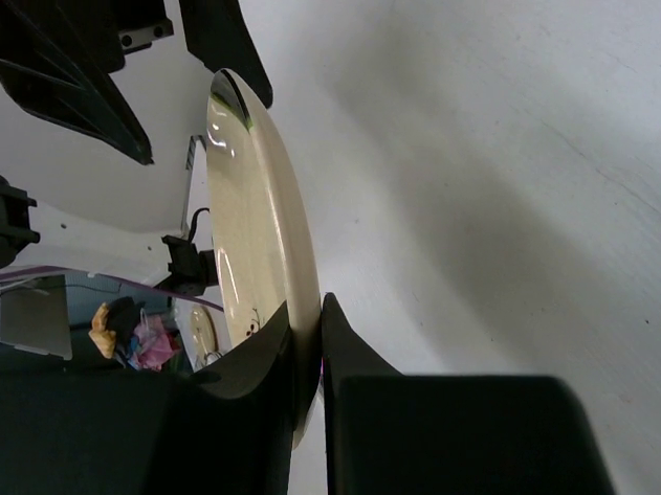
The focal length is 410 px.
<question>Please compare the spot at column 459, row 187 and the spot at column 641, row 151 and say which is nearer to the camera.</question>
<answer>The spot at column 641, row 151.</answer>
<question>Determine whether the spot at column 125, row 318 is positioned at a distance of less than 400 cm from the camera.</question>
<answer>Yes.</answer>
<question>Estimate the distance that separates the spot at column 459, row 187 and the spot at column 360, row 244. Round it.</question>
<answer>14 cm.</answer>
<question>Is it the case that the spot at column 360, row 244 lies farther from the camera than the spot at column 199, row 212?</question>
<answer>No.</answer>
